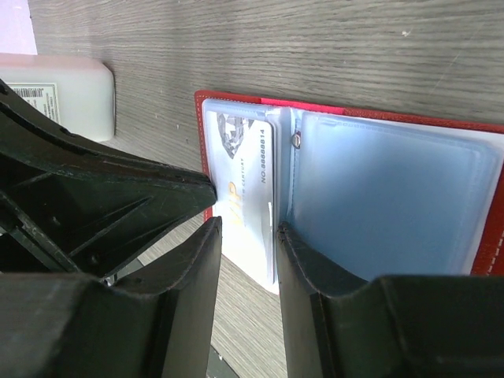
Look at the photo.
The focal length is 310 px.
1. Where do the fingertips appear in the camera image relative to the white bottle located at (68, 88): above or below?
Below.
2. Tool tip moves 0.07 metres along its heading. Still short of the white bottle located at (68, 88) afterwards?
Yes.
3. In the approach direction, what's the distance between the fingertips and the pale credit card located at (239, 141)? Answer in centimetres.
Roughly 3.2 centimetres.
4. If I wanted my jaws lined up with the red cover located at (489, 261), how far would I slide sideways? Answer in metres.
Right by 0.074 metres.
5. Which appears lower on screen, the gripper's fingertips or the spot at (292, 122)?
The gripper's fingertips.
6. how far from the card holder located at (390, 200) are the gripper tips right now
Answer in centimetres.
Roughly 6.8 centimetres.
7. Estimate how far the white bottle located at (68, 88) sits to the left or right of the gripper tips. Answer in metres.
Left by 0.161 metres.
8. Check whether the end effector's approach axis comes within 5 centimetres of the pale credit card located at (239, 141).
Yes.
